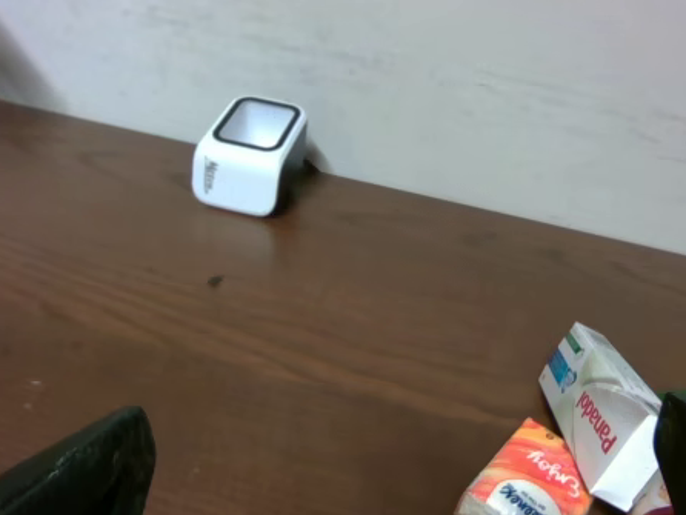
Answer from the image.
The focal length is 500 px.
Query: how far sideways is the packet at (526,497) from the tool tip
Report lengths in centimeters.
Result: 6.4 cm to the right
Query: how far up or down should you move the gripper, in its own frame, to line up on the packet at (526,497)? Report lengths in centimeters.
Result: 13.2 cm down
Query: Along the direction of approach, how far does the packet at (526,497) lie ahead of the tips? Report lengths in centimeters.
Result: roughly 10.0 cm
